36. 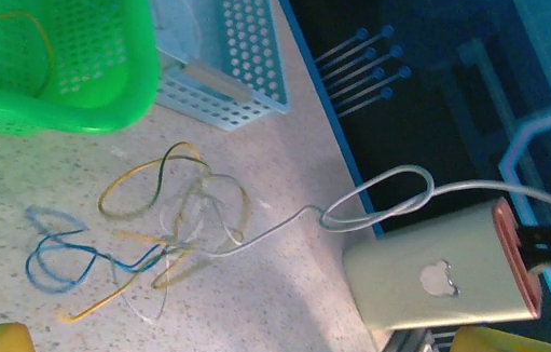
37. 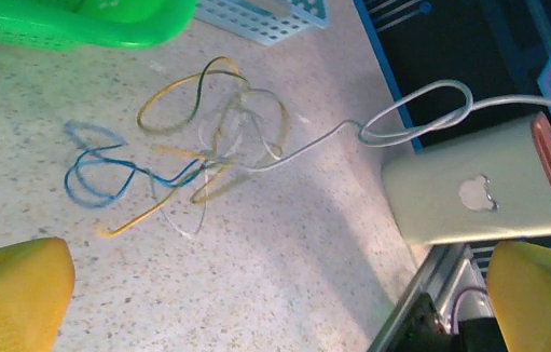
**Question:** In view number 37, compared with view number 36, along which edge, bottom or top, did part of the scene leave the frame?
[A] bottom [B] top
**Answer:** B

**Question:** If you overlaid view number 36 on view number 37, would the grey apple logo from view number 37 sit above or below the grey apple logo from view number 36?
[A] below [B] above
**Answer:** B

